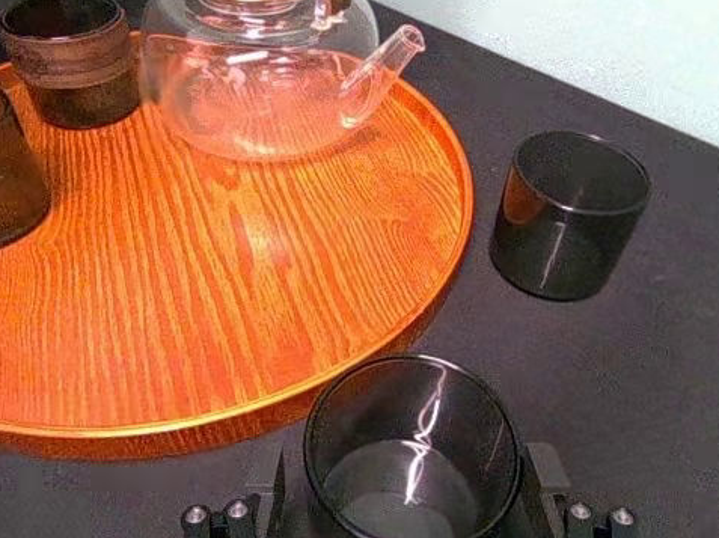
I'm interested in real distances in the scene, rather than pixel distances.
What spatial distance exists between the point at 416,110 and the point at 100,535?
0.303m

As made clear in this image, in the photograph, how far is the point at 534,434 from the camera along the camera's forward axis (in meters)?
0.241

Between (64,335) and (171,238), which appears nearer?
(64,335)

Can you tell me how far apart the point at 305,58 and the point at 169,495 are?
22.3cm

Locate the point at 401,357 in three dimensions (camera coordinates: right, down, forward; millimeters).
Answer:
(14, 30, 202)

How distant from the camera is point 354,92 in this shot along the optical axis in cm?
33.2

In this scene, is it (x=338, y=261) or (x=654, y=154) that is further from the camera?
(x=654, y=154)

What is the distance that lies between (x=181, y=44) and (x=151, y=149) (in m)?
0.072

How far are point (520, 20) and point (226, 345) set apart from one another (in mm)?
360

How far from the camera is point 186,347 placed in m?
0.263

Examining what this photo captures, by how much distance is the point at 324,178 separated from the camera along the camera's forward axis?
1.152 feet

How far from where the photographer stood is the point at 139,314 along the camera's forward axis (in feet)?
0.906

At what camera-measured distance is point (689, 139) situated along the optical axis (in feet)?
1.320

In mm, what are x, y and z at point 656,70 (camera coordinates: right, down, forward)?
(209, -140, 411)

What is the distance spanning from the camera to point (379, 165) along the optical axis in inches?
14.27

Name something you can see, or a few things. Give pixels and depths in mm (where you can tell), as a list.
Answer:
- tray [199, 306]: 280 mm
- glass [410, 433]

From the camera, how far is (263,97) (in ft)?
1.058

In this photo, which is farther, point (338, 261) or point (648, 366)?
point (338, 261)
